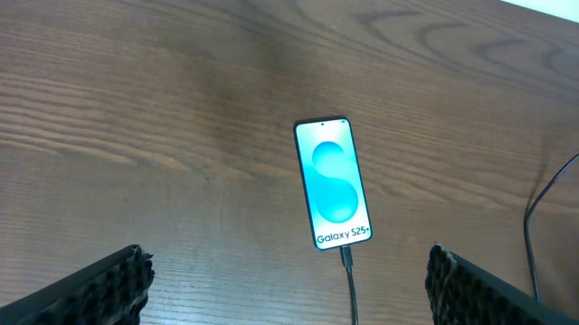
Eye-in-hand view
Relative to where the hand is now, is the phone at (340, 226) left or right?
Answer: right
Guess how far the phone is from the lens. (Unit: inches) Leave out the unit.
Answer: 14.1
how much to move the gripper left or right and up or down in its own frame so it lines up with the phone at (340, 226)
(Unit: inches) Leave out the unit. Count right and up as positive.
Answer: (2.3, -6.1)
